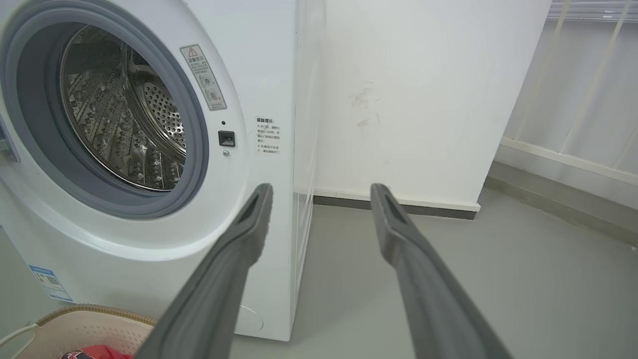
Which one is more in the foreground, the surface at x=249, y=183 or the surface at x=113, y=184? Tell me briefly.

The surface at x=249, y=183 is closer to the camera.

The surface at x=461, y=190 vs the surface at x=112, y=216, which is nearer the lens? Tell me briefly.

The surface at x=112, y=216.

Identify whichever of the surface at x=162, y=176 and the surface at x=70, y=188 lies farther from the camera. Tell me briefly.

It would be the surface at x=162, y=176.

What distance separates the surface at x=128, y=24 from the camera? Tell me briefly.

It's 29.3 cm away.

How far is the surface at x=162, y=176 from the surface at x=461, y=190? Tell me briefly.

Around 105.3 cm, point to point.

